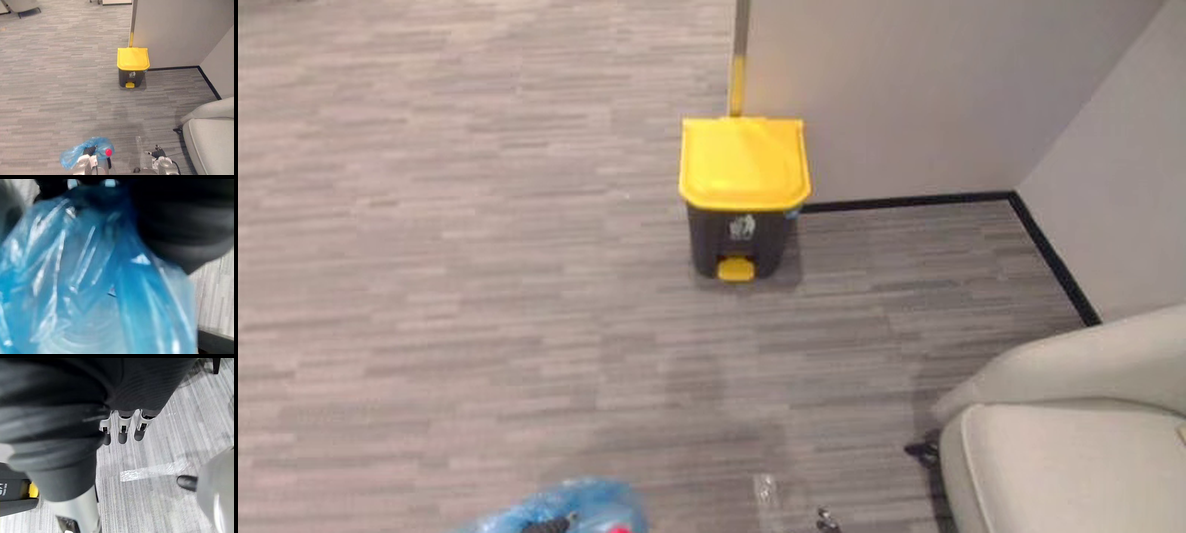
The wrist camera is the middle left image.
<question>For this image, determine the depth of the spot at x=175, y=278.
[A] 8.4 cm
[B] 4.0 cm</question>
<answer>A</answer>
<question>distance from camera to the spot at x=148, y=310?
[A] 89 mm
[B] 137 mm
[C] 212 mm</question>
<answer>A</answer>
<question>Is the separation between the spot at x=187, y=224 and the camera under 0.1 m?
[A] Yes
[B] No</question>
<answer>A</answer>
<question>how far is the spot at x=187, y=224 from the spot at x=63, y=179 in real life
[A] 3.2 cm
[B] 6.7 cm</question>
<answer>B</answer>
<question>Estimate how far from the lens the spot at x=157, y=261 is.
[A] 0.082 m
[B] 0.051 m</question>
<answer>A</answer>
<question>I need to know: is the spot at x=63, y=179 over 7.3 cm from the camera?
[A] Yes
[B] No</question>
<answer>A</answer>
